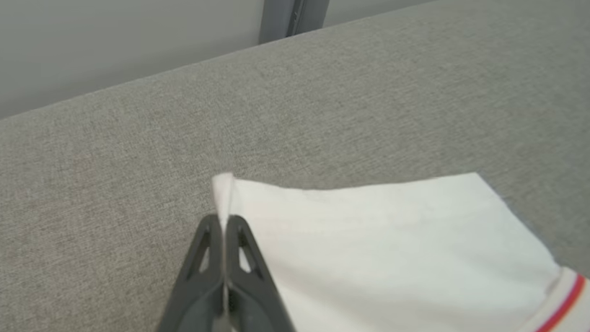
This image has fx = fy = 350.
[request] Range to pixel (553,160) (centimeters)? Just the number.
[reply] 21.4
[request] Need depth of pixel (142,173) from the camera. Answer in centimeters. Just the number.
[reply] 15.9
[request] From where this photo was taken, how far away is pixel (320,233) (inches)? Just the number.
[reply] 6.2
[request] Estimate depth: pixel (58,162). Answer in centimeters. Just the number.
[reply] 15.5
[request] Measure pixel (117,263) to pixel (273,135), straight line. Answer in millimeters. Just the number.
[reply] 99
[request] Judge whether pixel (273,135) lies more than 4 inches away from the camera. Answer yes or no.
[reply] yes
